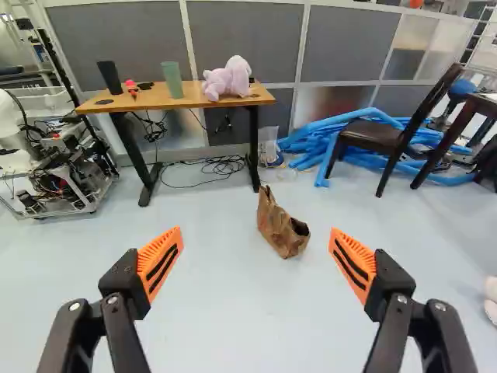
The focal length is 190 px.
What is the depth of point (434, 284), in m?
0.985
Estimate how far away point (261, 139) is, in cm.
169.6
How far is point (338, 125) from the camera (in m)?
1.650
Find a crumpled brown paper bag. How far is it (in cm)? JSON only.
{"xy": [280, 226], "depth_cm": 102.0}
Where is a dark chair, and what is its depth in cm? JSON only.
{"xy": [380, 137], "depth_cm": 134.8}
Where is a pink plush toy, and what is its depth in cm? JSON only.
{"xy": [227, 78], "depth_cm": 102.6}
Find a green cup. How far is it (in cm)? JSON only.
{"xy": [172, 80], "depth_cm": 99.8}
